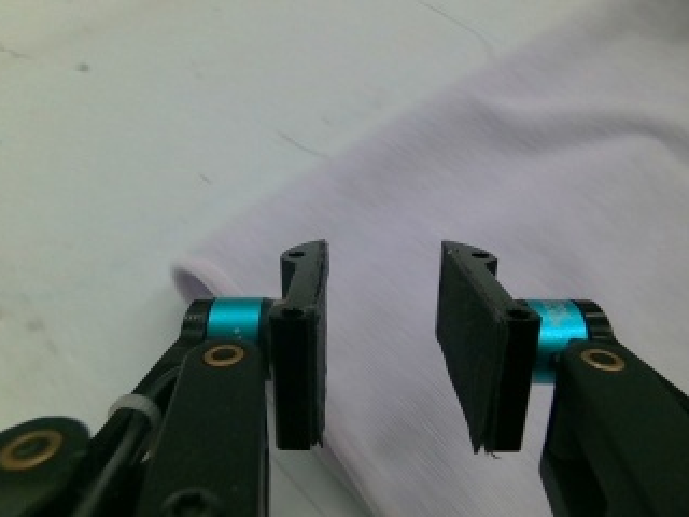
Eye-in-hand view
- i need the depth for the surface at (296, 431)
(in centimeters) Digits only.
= 8.0
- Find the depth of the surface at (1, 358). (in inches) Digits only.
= 5.9
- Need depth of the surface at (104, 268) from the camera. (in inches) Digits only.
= 6.7
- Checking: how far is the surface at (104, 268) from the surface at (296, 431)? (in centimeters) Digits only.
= 12.4
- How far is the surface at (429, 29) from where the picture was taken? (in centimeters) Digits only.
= 27.4
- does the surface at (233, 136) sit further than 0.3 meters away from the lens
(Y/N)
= N
